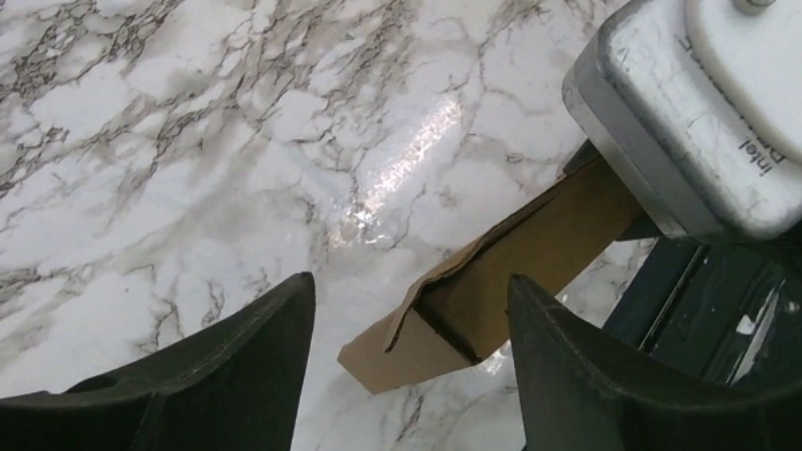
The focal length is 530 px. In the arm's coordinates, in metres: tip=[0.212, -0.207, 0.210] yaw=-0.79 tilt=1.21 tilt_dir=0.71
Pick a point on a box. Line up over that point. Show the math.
Box: at (447, 324)
Spot straight below the gripper: (397, 302)
Gap right in the picture ≈ 0.016 m
Gap up in the picture ≈ -0.006 m
Picture right, in the arm's axes = (cos(yaw), sin(yaw)) = (cos(-0.79), sin(-0.79)) = (0.704, -0.710)
Picture up, in the arm's axes = (-sin(yaw), cos(yaw)) = (0.710, 0.704)
Move = gap right × picture right + gap up × picture up = 0.016 × (0.704, -0.710) + (-0.006) × (0.710, 0.704) = (0.007, -0.016) m
Goal = tip + move = (0.212, -0.207) + (0.007, -0.016) = (0.219, -0.223) m
Length of the move = √(0.007² + (-0.016)²) = 0.017 m
Lined up before the move (within 0.02 m)? 0.017 < 0.02, so yes
